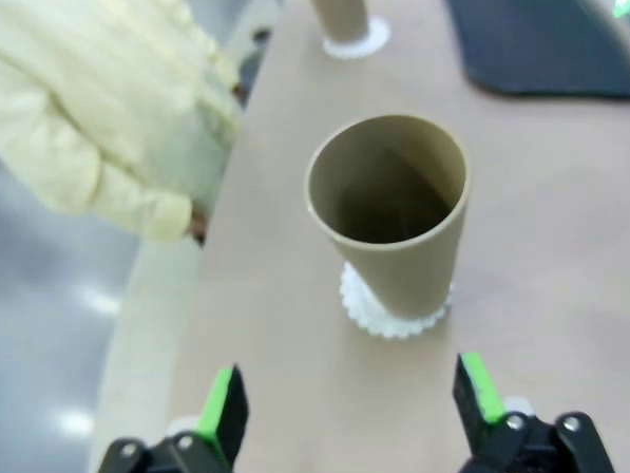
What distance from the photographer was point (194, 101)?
2.132 feet

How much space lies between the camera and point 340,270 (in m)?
0.35

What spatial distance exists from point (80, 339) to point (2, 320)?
0.40 meters

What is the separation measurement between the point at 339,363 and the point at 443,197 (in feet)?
0.53

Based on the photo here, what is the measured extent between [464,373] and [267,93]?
47.1 centimetres

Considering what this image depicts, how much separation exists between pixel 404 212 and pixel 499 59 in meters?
0.29

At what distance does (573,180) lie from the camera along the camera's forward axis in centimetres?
31.7

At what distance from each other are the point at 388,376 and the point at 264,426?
0.12 meters

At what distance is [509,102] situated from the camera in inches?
14.97

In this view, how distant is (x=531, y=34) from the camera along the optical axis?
0.42m

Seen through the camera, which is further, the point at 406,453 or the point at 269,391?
the point at 269,391

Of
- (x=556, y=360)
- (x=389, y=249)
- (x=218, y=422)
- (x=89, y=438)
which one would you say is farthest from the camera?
(x=89, y=438)

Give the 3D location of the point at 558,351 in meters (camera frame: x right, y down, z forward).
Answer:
(0.198, 0.092, 0.259)

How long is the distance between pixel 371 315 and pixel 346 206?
0.12 metres

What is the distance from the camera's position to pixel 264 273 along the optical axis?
1.227 ft

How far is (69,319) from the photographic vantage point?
1475 millimetres

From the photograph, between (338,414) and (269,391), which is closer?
(338,414)

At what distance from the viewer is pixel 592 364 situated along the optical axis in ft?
0.80

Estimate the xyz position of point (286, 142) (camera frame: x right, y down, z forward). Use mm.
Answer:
(-34, -112, 447)

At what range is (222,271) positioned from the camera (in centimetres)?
39.1

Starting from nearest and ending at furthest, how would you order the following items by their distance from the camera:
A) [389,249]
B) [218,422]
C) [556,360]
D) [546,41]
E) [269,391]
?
[218,422], [389,249], [556,360], [269,391], [546,41]

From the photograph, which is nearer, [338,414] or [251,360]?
[338,414]

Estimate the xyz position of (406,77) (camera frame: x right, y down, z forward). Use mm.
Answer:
(114, -198, 442)
